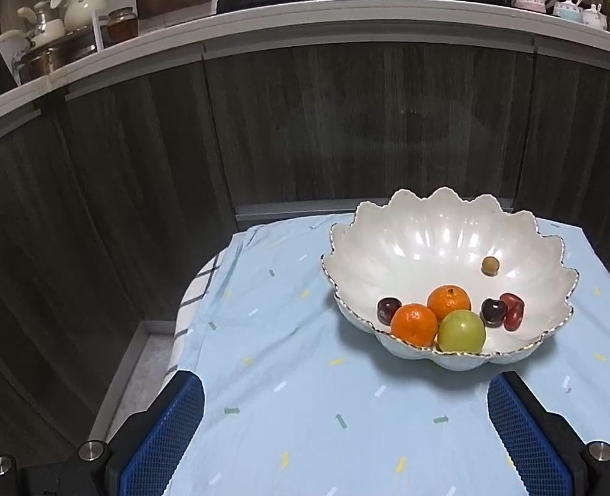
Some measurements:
The surface at x=118, y=404 lies at roughly 0.856 m from the camera.
The surface at x=567, y=160 lies at roughly 0.599 m from the camera.
The surface at x=531, y=474 lies at roughly 0.066 m from the camera.
The surface at x=534, y=78 lies at roughly 0.525 m from the camera.
The surface at x=529, y=293 lies at roughly 0.376 m from the camera.
The surface at x=529, y=185 lies at roughly 0.649 m from the camera.
